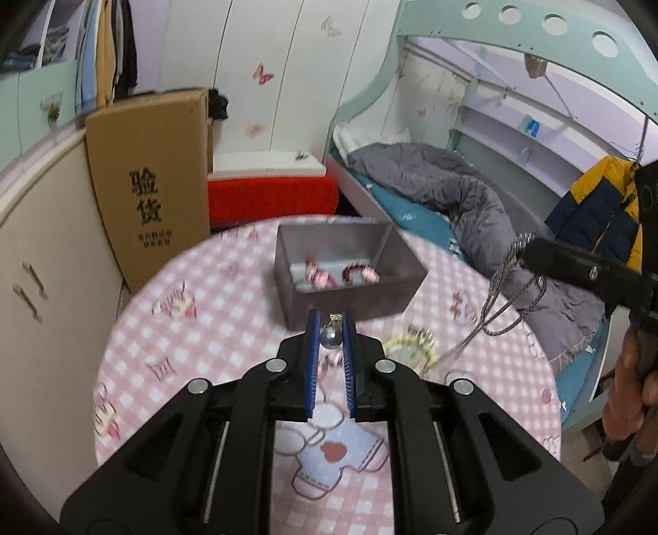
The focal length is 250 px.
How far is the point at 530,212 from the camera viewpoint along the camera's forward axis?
1.374 m

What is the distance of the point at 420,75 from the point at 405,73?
0.461ft

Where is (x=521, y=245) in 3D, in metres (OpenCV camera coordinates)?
(0.097, -0.004, 0.103)

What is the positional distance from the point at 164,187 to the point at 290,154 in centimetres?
91.9

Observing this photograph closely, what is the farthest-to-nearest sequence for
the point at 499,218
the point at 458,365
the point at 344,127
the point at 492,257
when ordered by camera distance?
the point at 344,127
the point at 499,218
the point at 492,257
the point at 458,365

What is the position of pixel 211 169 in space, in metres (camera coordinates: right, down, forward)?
(-0.591, -0.422, 1.116)

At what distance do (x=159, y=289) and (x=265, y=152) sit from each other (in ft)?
4.568

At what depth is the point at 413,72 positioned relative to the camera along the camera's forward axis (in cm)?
140.2

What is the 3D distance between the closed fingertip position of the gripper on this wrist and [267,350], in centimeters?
12.2

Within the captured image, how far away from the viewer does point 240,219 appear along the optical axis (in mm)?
1332

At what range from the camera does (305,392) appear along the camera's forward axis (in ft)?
0.234

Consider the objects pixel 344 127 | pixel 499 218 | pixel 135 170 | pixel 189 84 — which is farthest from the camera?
pixel 344 127

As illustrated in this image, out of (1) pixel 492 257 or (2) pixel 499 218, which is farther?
(2) pixel 499 218

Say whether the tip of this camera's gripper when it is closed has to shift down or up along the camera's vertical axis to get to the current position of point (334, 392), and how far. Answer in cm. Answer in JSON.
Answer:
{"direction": "down", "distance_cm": 8.8}

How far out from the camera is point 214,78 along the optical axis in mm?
1036

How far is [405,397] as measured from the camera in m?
0.062

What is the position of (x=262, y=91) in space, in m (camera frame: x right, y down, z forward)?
(-0.392, -0.934, 1.212)

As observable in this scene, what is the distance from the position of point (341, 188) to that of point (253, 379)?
1.493 metres

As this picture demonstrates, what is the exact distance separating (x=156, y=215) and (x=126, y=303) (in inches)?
19.12

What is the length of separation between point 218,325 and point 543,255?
10.37 inches

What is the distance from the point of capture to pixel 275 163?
1.339 meters

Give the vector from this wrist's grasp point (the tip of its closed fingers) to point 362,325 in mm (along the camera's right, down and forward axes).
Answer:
(34, 42, 137)

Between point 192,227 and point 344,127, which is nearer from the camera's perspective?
point 192,227

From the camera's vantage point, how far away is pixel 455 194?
109.1 cm

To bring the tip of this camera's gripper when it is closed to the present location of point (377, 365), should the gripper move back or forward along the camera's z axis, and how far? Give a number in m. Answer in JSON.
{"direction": "back", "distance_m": 0.053}

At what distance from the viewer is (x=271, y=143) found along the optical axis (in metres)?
1.457

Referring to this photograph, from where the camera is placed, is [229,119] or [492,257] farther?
[229,119]
